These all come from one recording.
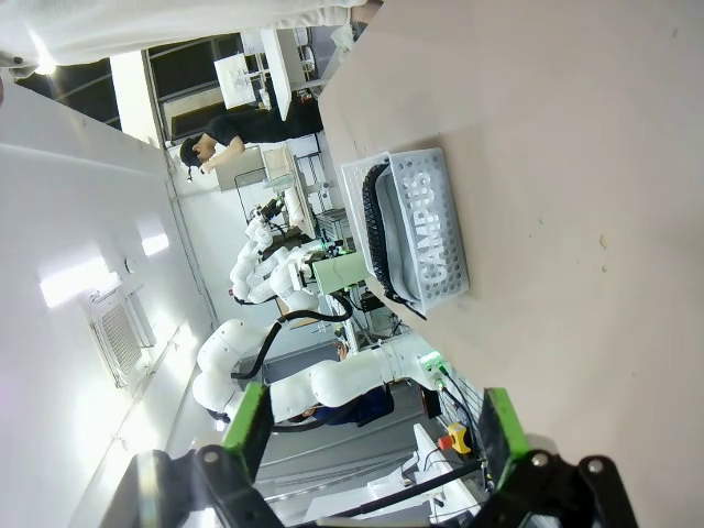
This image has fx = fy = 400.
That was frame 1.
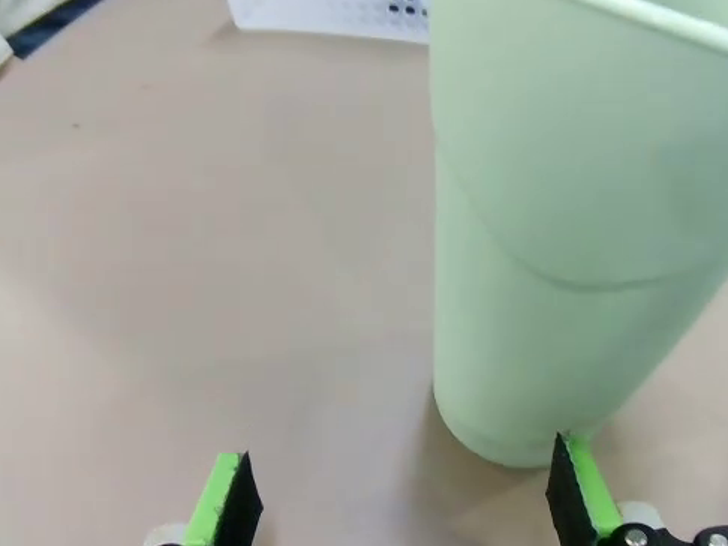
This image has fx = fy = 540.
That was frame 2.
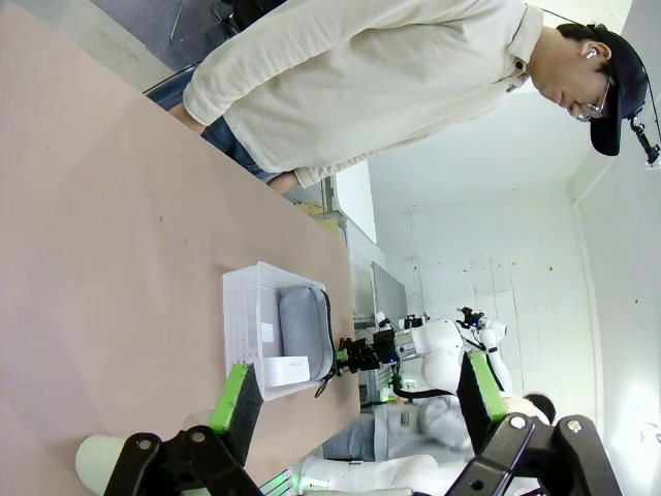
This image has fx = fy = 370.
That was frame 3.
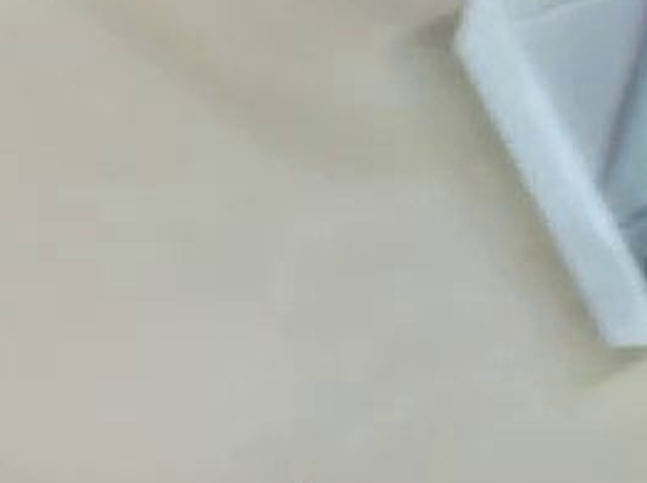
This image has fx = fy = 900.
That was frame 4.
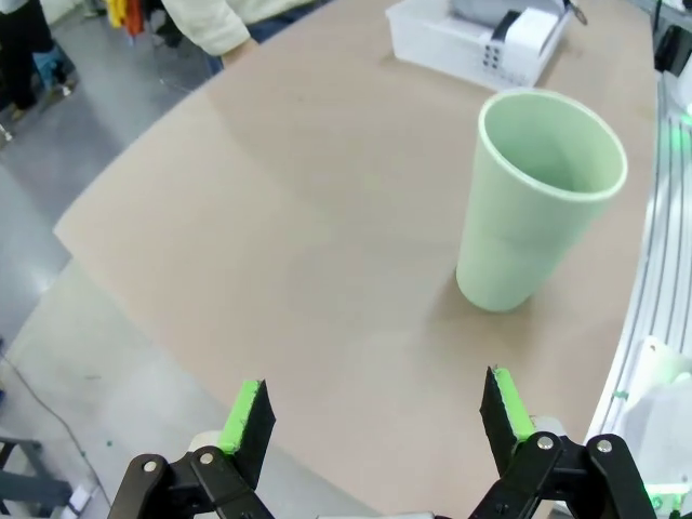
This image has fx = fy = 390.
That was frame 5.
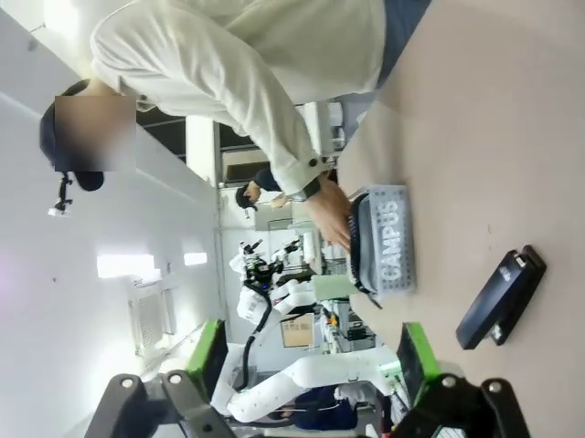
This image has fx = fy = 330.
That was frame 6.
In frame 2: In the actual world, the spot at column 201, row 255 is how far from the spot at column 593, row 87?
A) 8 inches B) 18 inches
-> A) 8 inches
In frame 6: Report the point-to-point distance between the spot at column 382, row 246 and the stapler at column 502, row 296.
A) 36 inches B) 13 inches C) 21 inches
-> B) 13 inches
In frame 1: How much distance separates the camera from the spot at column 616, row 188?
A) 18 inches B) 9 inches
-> B) 9 inches
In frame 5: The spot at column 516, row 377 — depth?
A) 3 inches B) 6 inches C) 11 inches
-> C) 11 inches
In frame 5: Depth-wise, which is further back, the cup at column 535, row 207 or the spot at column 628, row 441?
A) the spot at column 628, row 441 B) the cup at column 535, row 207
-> A) the spot at column 628, row 441
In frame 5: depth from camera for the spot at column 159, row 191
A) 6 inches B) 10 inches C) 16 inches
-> C) 16 inches
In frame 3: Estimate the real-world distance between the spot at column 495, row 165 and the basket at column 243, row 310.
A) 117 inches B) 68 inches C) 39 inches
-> A) 117 inches
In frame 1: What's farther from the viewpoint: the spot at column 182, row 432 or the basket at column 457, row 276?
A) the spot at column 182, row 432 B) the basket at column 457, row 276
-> A) the spot at column 182, row 432
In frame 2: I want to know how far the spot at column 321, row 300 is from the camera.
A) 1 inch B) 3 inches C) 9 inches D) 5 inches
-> C) 9 inches
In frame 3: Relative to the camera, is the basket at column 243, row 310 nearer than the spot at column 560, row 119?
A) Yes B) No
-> A) Yes
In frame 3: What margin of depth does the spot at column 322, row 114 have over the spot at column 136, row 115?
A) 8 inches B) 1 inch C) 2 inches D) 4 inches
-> A) 8 inches
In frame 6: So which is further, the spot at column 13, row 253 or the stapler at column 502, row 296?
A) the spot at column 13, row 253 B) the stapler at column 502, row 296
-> A) the spot at column 13, row 253
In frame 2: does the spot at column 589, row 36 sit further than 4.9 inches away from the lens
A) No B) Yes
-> A) No
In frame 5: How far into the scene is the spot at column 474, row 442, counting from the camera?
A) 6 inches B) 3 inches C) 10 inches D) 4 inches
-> C) 10 inches
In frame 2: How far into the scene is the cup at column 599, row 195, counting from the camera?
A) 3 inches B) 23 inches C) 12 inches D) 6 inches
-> A) 3 inches
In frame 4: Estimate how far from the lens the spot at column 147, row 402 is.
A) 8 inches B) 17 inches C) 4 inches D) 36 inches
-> B) 17 inches
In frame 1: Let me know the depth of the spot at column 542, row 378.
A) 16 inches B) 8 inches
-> A) 16 inches
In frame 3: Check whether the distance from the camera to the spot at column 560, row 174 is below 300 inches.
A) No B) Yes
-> B) Yes
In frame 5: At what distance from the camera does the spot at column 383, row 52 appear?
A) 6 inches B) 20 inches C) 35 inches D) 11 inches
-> B) 20 inches
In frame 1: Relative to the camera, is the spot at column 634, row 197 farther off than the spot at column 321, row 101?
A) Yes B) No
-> B) No
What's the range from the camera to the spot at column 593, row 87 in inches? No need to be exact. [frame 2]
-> 3 inches
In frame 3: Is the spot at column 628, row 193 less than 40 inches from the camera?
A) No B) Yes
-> A) No
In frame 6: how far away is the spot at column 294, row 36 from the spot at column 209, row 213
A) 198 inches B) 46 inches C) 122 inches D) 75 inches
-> A) 198 inches
